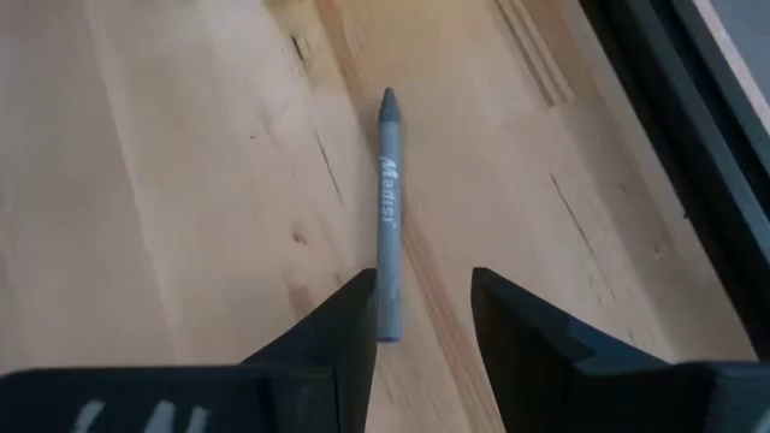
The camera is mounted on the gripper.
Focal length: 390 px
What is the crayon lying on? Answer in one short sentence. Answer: The crayon is lying on a wooden surface.
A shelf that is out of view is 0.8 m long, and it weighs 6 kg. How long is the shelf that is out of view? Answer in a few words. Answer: 0.8 m
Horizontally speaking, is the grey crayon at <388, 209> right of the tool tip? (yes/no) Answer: no
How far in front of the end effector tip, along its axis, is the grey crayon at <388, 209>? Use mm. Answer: 31 mm
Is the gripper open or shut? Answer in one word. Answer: Open
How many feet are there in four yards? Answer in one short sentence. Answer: There are 12 feet in four yards.
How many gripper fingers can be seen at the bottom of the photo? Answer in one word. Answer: Two
